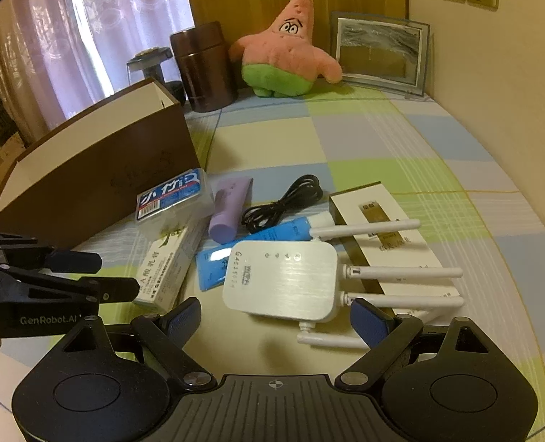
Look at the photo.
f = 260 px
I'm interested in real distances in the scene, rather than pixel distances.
> Measure the straight-line distance from pixel 327,147 to pixel 473,209.
That's roughly 22.2 cm.
> I'm trying to figure out if pixel 65,257 or pixel 95,162 is closer to the camera. Which?
Pixel 65,257 is closer to the camera.
> Relative to the camera, is pixel 473,209 farther off than pixel 327,147? Yes or no?
no
> Depth reading at pixel 305,45?
It's about 44.5 cm away.
> Could you check if pixel 477,136 is closer to the camera than 60 cm? Yes or no?
yes
